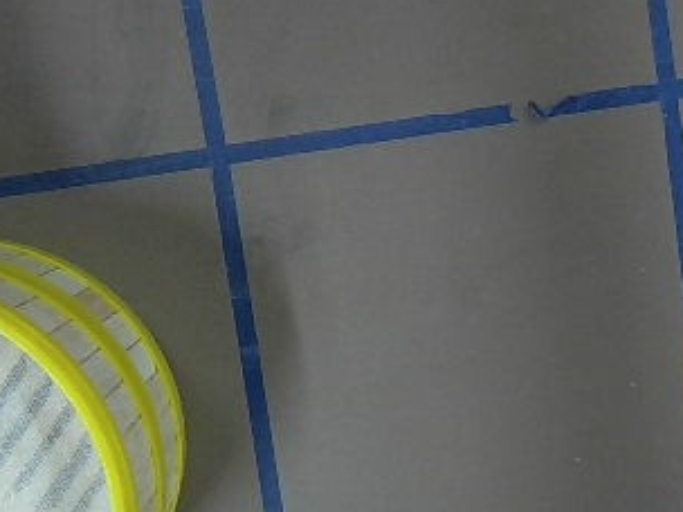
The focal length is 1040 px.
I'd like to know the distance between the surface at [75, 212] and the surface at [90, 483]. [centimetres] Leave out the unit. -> 14.6
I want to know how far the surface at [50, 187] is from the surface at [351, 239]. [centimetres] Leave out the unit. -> 15.6
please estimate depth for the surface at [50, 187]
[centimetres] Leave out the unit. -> 55.2
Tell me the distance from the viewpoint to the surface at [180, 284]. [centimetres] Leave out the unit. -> 55.6
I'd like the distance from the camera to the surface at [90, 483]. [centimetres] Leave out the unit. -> 48.0
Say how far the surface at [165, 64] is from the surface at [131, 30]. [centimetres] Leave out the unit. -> 2.4
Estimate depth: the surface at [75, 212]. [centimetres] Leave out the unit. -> 55.3
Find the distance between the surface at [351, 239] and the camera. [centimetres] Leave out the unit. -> 54.8
